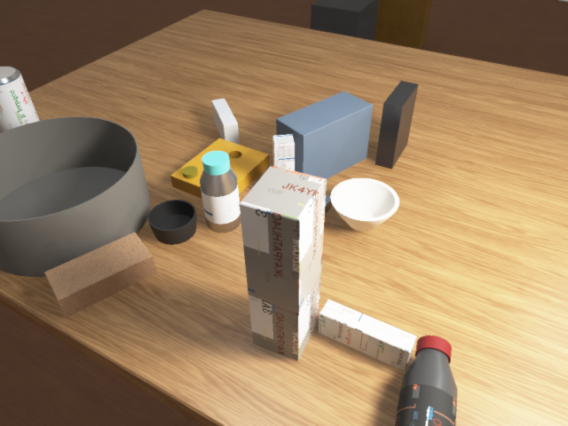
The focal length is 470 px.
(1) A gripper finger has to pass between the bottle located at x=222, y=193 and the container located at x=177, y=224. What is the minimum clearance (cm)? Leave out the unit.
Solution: 1
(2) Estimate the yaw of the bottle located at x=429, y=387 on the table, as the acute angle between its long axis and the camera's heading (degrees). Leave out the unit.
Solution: 20
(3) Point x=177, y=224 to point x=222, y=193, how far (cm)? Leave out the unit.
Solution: 8
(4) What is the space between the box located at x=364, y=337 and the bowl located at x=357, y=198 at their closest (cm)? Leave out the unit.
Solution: 11
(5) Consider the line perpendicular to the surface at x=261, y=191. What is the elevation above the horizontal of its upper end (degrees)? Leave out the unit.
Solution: 90
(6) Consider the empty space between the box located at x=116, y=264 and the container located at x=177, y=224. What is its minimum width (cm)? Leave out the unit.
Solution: 2
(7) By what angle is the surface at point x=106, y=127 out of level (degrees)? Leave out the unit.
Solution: 89
